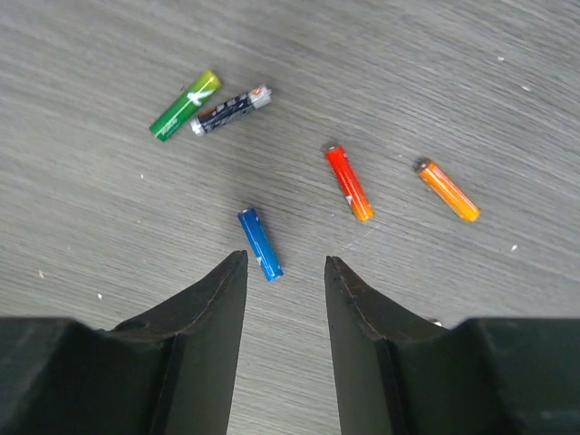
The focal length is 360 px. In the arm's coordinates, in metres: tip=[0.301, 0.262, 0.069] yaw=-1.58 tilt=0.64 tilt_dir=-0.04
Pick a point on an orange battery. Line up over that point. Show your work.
Orange battery: pixel (355, 195)
Where the gripper would land: (284, 226)
Offset right in the picture ≈ 0.038 m
Offset up in the picture ≈ 0.019 m
Picture right, in the arm's axes = (cos(yaw), sin(yaw)) = (cos(-1.58), sin(-1.58)) = (-0.009, -1.000)
Picture up, in the arm's axes = (-sin(yaw), cos(yaw)) = (1.000, -0.009)
Move = offset right × picture right + offset up × picture up = 0.038 × (-0.009, -1.000) + 0.019 × (1.000, -0.009) = (0.019, -0.038) m
New position = tip + move = (0.301, 0.262) + (0.019, -0.038) = (0.320, 0.224) m
Length of the move = √(0.019² + (-0.038)²) = 0.042 m
Lined up before the move (within 0.02 m)? 0.042 ≥ 0.02, so no
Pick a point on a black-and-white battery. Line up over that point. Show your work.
Black-and-white battery: pixel (232, 109)
Where the gripper would land: (284, 226)
Offset right in the picture ≈ -0.026 m
Offset up in the picture ≈ 0.063 m
Picture right, in the arm's axes = (cos(yaw), sin(yaw)) = (cos(-1.58), sin(-1.58)) = (-0.009, -1.000)
Picture up, in the arm's axes = (-sin(yaw), cos(yaw)) = (1.000, -0.009)
Move = offset right × picture right + offset up × picture up = -0.026 × (-0.009, -1.000) + 0.063 × (1.000, -0.009) = (0.063, 0.025) m
New position = tip + move = (0.301, 0.262) + (0.063, 0.025) = (0.364, 0.287) m
Length of the move = √(0.063² + 0.025²) = 0.068 m
Lined up before the move (within 0.02 m)? 0.068 ≥ 0.02, so no
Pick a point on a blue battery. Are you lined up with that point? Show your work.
Blue battery: pixel (248, 217)
Where the gripper would land: (284, 226)
Offset right in the picture ≈ -0.019 m
Offset up in the picture ≈ 0.007 m
Picture right, in the arm's axes = (cos(yaw), sin(yaw)) = (cos(-1.58), sin(-1.58)) = (-0.009, -1.000)
Picture up, in the arm's axes = (-sin(yaw), cos(yaw)) = (1.000, -0.009)
Move = offset right × picture right + offset up × picture up = -0.019 × (-0.009, -1.000) + 0.007 × (1.000, -0.009) = (0.007, 0.019) m
New position = tip + move = (0.301, 0.262) + (0.007, 0.019) = (0.308, 0.281) m
Length of the move = √(0.007² + 0.019²) = 0.02025 m
Lined up (within 0.02 m)? 0.02025 ≥ 0.02, so no
